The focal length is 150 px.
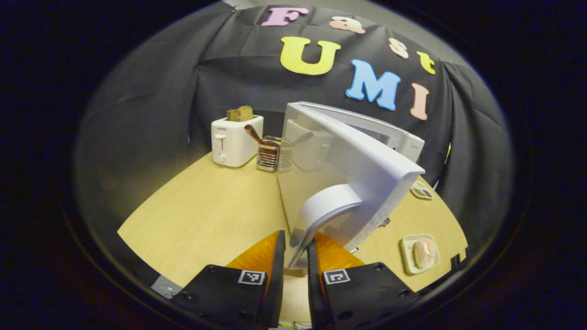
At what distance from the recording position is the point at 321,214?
0.100 m

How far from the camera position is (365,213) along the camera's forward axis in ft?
0.314

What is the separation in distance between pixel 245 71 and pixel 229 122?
467 millimetres

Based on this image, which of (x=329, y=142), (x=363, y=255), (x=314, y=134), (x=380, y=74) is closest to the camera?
(x=329, y=142)

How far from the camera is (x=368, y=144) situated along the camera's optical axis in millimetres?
104

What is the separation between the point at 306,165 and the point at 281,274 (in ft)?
0.554

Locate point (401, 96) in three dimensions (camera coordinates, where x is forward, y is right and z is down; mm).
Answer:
(674, 734, -568)

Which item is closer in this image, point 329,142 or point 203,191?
point 329,142

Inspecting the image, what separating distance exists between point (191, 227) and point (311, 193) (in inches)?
11.04

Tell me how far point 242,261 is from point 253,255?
0.011 m

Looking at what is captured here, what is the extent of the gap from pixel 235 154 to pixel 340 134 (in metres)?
0.407

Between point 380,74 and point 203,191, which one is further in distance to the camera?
point 380,74

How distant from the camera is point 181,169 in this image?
70.8 centimetres

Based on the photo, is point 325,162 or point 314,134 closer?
point 325,162

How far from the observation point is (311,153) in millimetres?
199

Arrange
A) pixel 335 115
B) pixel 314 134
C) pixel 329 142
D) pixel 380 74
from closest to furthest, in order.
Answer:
pixel 329 142 → pixel 314 134 → pixel 335 115 → pixel 380 74

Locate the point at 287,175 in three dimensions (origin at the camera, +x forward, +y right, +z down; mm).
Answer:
(321, -15, 16)

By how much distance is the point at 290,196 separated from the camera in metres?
0.288

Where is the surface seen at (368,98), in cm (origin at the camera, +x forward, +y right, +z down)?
(72.7, 45.5, -49.5)

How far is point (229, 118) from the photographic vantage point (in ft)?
1.523

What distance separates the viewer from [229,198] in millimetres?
359

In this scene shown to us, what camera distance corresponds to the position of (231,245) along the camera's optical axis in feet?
0.772

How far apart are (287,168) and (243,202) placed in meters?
0.157
